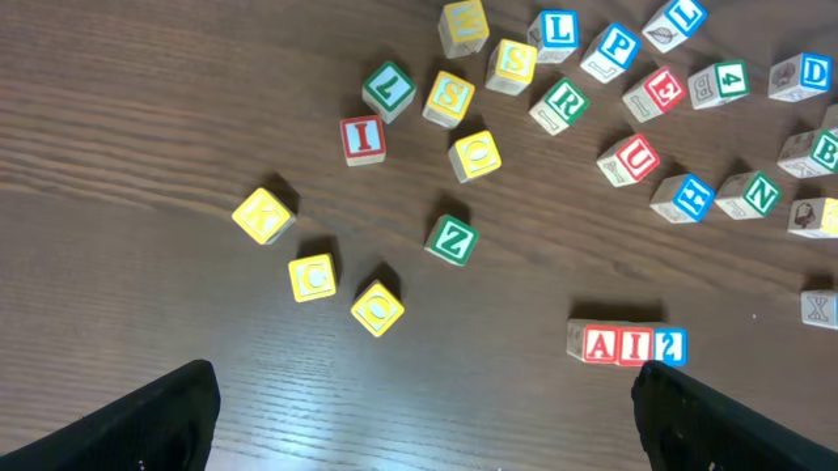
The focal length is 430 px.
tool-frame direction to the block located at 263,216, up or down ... Down.
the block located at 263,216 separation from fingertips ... 0.242 m.
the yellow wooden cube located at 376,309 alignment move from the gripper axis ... 0.033 m left / 0.115 m down.
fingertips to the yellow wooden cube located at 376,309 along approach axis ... 0.187 m.
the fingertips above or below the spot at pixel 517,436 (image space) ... Above.
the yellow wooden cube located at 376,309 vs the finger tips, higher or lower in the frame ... Higher.
